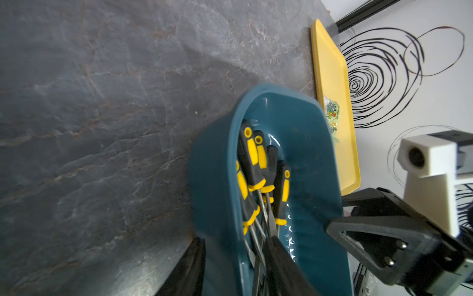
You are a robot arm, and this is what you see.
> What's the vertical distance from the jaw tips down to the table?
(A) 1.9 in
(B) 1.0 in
(A)
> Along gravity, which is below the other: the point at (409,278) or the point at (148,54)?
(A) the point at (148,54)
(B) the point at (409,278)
(A)
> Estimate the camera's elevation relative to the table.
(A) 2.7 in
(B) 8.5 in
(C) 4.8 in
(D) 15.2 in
(C)
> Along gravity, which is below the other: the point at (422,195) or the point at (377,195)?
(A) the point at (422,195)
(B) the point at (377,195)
(B)
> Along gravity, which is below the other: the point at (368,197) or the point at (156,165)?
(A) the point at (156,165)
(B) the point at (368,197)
(A)
